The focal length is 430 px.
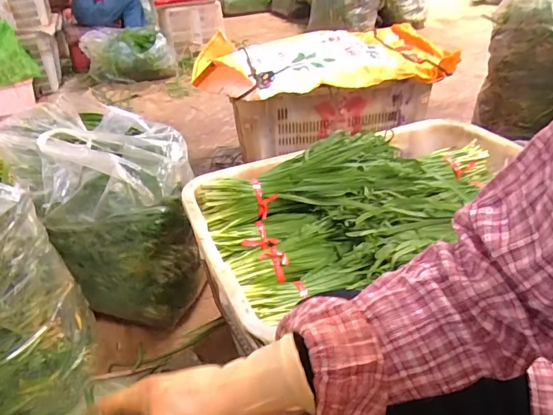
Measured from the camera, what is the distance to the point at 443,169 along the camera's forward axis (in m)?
0.91

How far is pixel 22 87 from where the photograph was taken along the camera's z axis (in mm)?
2098

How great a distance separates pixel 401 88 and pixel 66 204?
979 mm

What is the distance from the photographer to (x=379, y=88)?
1.27 metres

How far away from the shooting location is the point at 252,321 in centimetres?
54.6

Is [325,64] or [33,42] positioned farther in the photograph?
[33,42]

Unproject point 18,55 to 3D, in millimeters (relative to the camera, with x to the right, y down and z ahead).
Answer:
(-1311, -773, 2100)

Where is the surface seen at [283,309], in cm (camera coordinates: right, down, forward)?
(1.0, 15.7, 65.7)

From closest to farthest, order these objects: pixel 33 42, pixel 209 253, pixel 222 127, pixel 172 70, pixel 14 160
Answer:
pixel 209 253 < pixel 14 160 < pixel 222 127 < pixel 33 42 < pixel 172 70

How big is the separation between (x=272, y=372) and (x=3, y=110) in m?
2.41

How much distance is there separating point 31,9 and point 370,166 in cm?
218.7

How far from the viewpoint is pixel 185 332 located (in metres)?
0.97

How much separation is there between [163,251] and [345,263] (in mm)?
402

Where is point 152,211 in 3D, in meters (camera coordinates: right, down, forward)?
(-0.249, 0.008, 0.845)

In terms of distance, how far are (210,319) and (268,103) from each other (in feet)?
2.05

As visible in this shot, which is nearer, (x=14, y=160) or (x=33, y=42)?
(x=14, y=160)

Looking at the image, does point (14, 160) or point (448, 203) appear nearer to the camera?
point (448, 203)

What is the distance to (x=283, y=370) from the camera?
31.4 centimetres

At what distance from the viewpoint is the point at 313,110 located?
129.7 cm

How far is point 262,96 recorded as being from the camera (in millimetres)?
1207

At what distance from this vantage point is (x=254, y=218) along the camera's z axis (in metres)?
0.82

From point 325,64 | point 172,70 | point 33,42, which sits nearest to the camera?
point 325,64

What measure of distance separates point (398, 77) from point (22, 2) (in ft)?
6.42
